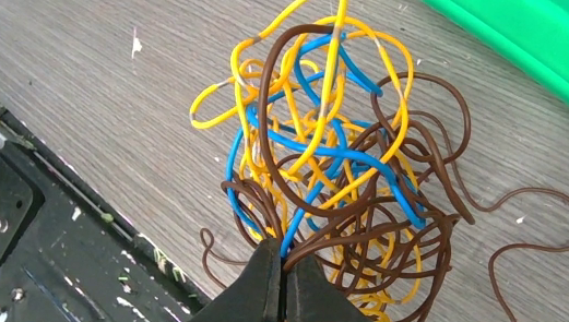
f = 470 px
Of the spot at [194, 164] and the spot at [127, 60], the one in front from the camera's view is the spot at [194, 164].
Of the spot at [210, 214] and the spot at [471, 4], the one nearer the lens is the spot at [471, 4].
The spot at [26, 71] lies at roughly 385 mm from the camera.
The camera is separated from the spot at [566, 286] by 197 mm.
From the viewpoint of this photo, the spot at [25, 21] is 399 mm away.
